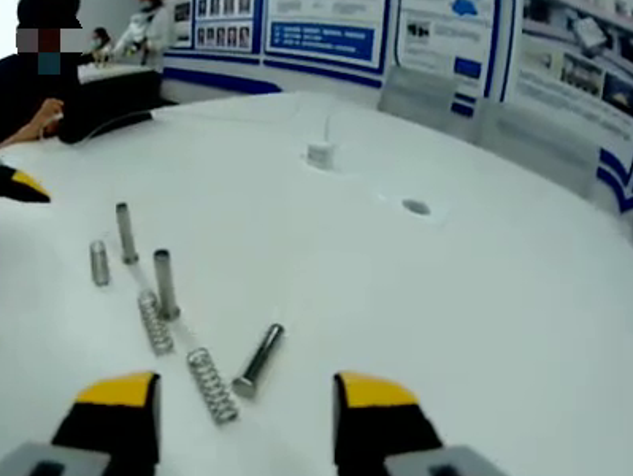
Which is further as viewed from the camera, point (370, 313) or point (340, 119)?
point (340, 119)

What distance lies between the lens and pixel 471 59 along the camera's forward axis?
168.7cm

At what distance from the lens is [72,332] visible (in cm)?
19.0

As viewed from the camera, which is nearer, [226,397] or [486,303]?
[226,397]

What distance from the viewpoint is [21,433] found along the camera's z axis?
0.114 m

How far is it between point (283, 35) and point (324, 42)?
1.477ft

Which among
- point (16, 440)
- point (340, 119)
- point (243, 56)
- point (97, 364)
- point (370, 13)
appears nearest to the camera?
point (16, 440)

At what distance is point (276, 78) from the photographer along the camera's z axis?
272.6cm

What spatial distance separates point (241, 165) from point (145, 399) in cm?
44.1

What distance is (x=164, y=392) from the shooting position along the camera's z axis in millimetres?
176

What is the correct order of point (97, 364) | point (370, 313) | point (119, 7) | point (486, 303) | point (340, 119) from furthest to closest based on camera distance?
point (119, 7) → point (340, 119) → point (486, 303) → point (370, 313) → point (97, 364)

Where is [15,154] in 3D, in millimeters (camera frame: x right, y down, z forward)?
(-582, -160, 439)

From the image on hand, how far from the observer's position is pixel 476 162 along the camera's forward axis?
0.732 metres

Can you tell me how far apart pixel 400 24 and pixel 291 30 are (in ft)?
3.315

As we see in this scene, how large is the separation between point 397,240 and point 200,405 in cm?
27.1

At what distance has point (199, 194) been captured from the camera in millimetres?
395

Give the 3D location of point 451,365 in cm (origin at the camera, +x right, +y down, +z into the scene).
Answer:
(10.8, 9.8, 23.2)

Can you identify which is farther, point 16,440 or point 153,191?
point 153,191

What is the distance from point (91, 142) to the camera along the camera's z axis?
20.39 inches

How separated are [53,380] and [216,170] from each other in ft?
1.205

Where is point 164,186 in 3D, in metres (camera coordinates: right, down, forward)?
(-0.198, -0.067, 0.400)

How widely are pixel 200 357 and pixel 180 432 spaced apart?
0.180 ft

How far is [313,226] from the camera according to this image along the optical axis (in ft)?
1.214
